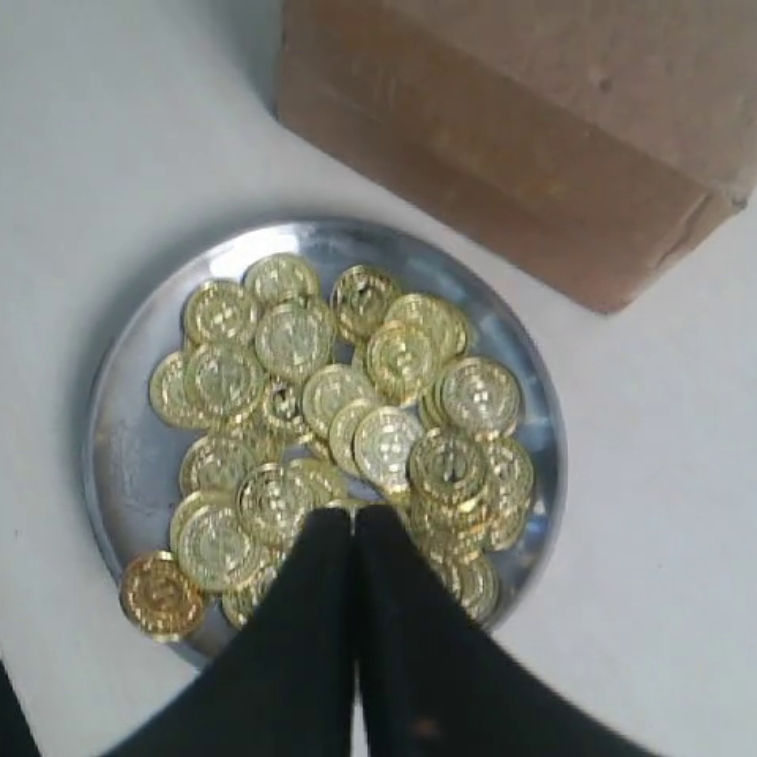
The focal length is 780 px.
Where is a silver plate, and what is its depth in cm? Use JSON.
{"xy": [133, 456], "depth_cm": 32.9}
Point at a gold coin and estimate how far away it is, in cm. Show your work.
Position in the image: (161, 600)
Edges: (132, 563), (186, 634)
Size in pixels = √((186 - 132)² + (634 - 563)²) = 89 px
Real size ≈ 3.5 cm
Distance = focal length · real size / size in pixels = 780 · 3.5 / 89 = 30.7 cm
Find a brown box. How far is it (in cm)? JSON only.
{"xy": [589, 134], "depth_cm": 29.1}
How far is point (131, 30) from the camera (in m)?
0.407
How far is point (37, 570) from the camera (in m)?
0.313
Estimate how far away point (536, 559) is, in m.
0.324
